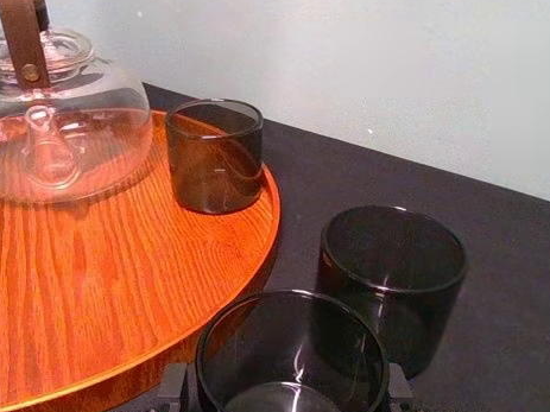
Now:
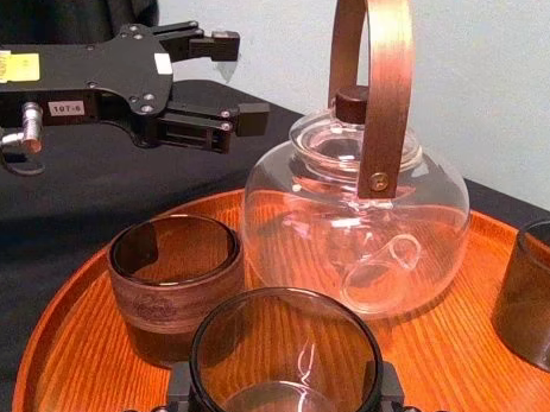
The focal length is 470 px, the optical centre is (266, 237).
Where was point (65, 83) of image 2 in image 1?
out of view
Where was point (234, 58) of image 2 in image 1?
out of view
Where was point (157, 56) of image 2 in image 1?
out of view
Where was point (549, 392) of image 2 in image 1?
[199, 226]
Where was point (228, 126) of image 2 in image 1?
out of view
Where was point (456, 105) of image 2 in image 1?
[178, 33]
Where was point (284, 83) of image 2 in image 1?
hidden
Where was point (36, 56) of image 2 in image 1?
out of view
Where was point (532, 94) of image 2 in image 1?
[225, 17]
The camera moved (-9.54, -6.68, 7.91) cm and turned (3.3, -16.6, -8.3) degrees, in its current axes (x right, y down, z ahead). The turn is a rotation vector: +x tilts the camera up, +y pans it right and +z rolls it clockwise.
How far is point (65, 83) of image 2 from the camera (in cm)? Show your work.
Same point in image 1: out of view, so can't triangulate
Depth by eye ≈ 25.7 cm
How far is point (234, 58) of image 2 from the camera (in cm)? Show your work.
Same point in image 1: out of view, so can't triangulate
Depth by eye ≈ 32.7 cm
